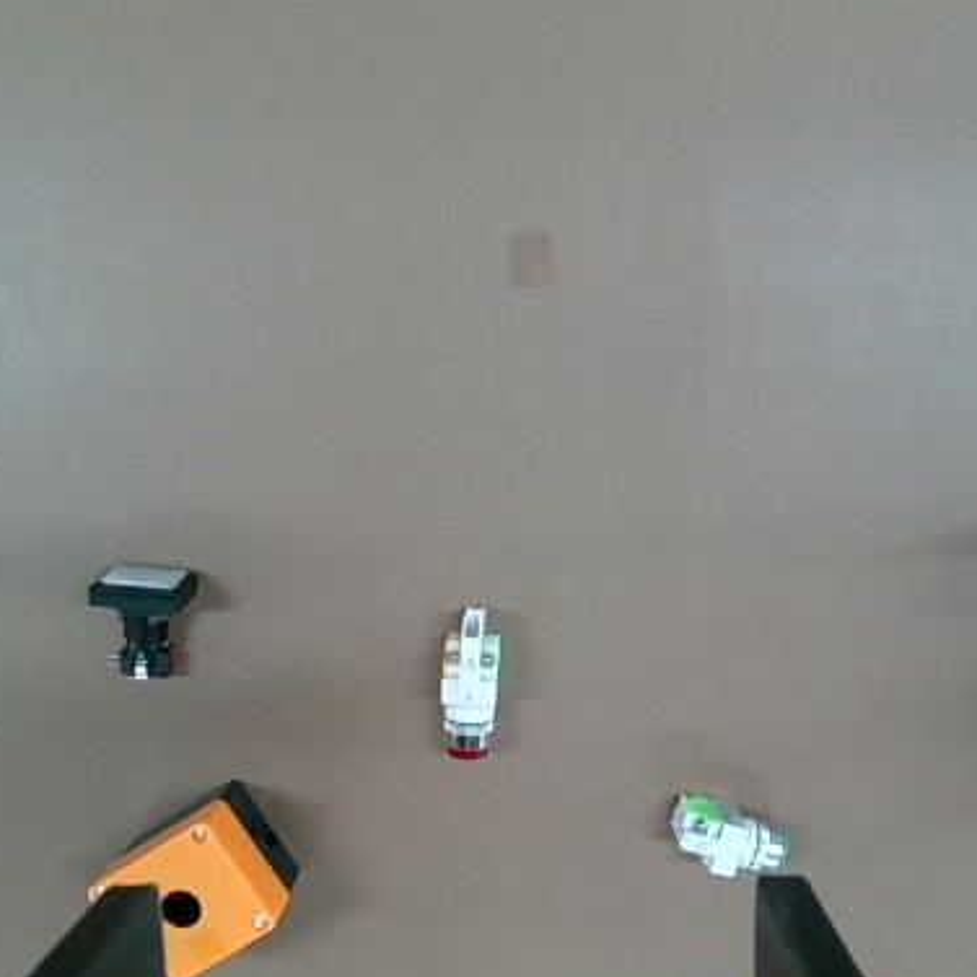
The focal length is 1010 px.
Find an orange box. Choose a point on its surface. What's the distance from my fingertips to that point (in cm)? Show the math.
Where the fingertips would meet: pixel (466, 903), depth: about 16.4 cm
Orange box: pixel (218, 864), depth: about 53.3 cm
Ahead = object depth - fingertip depth = 53.3 - 16.4 = 36.9 cm
Right of the fingertips: about -15.5 cm
Down from the fingertips: about 11.9 cm
Straight-line distance = sqrt(ahead^2 + right^2 + down^2) = sqrt(36.9^2 + (-15.5)^2 + 11.9^2) = 41.8 cm
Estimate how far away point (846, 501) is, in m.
0.575
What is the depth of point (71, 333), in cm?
56.0
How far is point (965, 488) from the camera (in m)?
0.574
